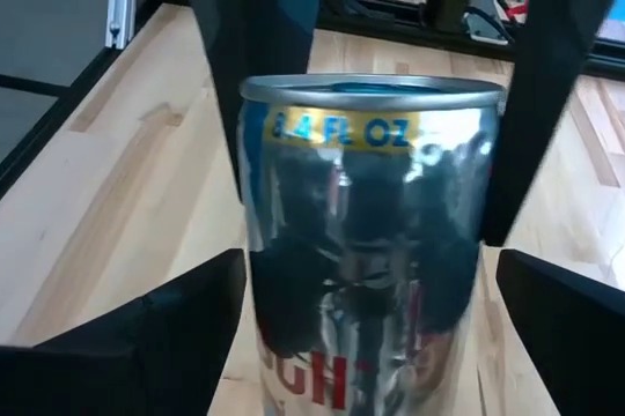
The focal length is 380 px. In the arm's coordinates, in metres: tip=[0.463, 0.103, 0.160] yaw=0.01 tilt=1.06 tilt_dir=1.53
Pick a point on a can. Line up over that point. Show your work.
Can: at (365, 154)
Spot straight below the gripper: (338, 399)
Gap right in the image: about -0.013 m, ignoring height (the point only appears right of the landing spot because of the viewpoint)
Gap up in the image: about -0.016 m, ignoring height (the point only appears above the landing spot because of the viewpoint)
Image right, in the arm's axes = (cos(yaw), sin(yaw)) = (cos(0.01), sin(0.01)) = (1.000, 0.010)
Image up, in the arm's axes = (-sin(yaw), cos(yaw)) = (-0.010, 1.000)
Move = gap right * image right + gap up * image up = -0.013 * (1.000, 0.010) + (-0.016) * (-0.010, 1.000) = (-0.013, -0.016) m
New position = tip + move = (0.463, 0.103) + (-0.013, -0.016) = (0.450, 0.087) m
Distance to move = sqrt((-0.013)^2 + (-0.016)^2) = 0.021 m
Lined up to begin with (within 0.02 m)? 0.021 >= 0.02, so no
